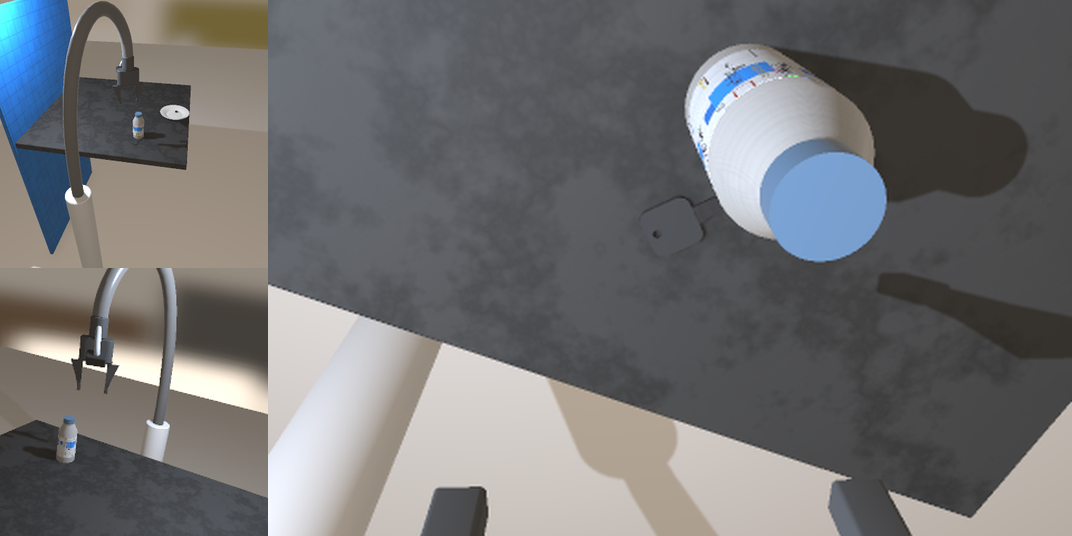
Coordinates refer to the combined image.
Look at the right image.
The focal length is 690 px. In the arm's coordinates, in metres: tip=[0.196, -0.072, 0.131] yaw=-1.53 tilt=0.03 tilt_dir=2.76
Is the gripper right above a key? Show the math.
Key: pixel (678, 222)
Where the gripper would land: (629, 172)
Gap right in the image ≈ 0.022 m
Gap up in the image ≈ -0.022 m
Image right, in the arm's axes = (cos(yaw), sin(yaw)) = (cos(-1.53), sin(-1.53)) = (0.041, -0.999)
Image up, in the arm's axes = (-sin(yaw), cos(yaw)) = (0.999, 0.041)
Move = gap right × image right + gap up × image up = 0.022 × (0.041, -0.999) + (-0.022) × (0.999, 0.041) = (-0.021, -0.023) m
Goal = tip + move = (0.196, -0.072) + (-0.021, -0.023) = (0.175, -0.095) m
Distance to move = √((-0.021)² + (-0.023)²) = 0.031 m
Lined up (within 0.02 m)? 0.031 ≥ 0.02, so no
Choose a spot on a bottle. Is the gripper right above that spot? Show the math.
Bottle: pixel (786, 152)
Where the gripper would land: (629, 172)
Gap right in the image ≈ 0.039 m
Gap up in the image ≈ 0.040 m
Image right, in the arm's axes = (cos(yaw), sin(yaw)) = (cos(-1.53), sin(-1.53)) = (0.041, -0.999)
Image up, in the arm's axes = (-sin(yaw), cos(yaw)) = (0.999, 0.041)
Move = gap right × image right + gap up × image up = 0.039 × (0.041, -0.999) + 0.040 × (0.999, 0.041) = (0.042, -0.037) m
Goal = tip + move = (0.196, -0.072) + (0.042, -0.037) = (0.238, -0.109) m
Distance to move = √(0.042² + (-0.037)²) = 0.056 m
Lined up (within 0.02 m)? 0.056 ≥ 0.02, so no
